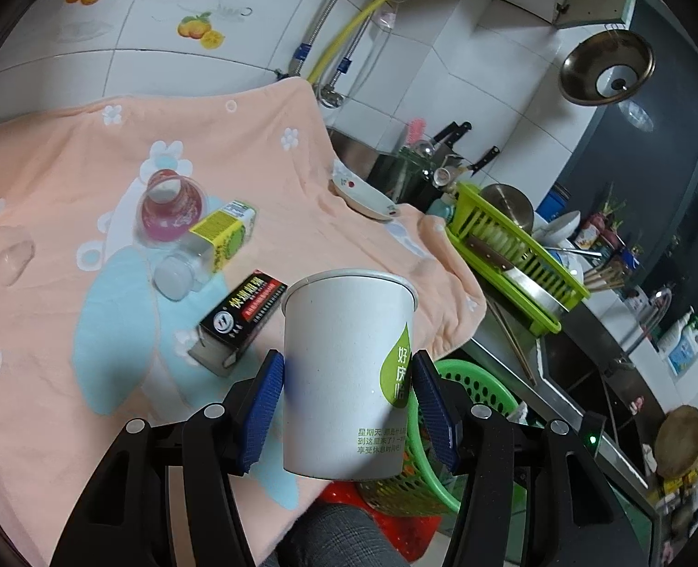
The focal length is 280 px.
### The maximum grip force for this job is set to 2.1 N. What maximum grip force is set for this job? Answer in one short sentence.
The maximum grip force is 2.1 N.

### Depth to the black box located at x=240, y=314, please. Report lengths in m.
The black box located at x=240, y=314 sits 0.253 m from the camera.

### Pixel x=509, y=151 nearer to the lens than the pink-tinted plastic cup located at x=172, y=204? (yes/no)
No

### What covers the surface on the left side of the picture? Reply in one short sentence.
It is covered by a peach cloth with white flowers and light blue shapes.

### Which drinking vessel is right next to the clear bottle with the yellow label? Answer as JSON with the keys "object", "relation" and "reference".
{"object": "pink-tinted plastic cup", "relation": "next to", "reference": "clear bottle with yellow label"}

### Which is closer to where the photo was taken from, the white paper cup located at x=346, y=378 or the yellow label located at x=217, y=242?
The white paper cup located at x=346, y=378 and the yellow label located at x=217, y=242 differ in depth, and the closer of them is the white paper cup.

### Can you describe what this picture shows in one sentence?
A gripper with blue pads holds a white paper cup in a cluttered kitchen, with a few small items on a peach cloth and dish racks and utensils to the right.

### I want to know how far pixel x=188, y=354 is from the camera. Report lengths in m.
The z-distance from the camera to pixel x=188, y=354 is 0.216 m.

